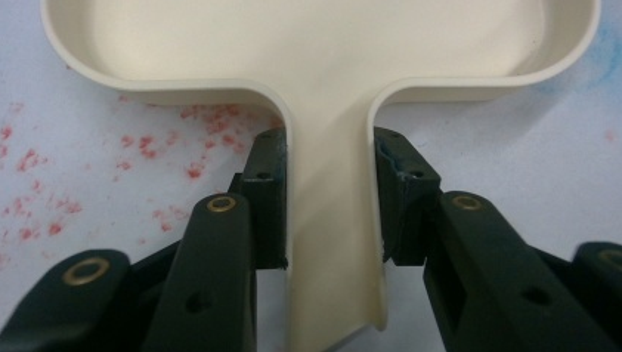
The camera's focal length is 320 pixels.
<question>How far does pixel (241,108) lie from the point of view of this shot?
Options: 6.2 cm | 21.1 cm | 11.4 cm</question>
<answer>11.4 cm</answer>
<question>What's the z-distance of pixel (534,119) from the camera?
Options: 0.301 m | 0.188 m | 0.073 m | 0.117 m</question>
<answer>0.117 m</answer>
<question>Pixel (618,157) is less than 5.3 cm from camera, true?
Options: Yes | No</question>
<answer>No</answer>
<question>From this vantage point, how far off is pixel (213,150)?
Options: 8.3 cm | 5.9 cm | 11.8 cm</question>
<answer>11.8 cm</answer>
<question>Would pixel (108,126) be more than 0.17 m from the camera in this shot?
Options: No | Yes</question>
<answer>No</answer>
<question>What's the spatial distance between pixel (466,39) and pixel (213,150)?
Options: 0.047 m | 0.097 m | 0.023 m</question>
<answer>0.097 m</answer>
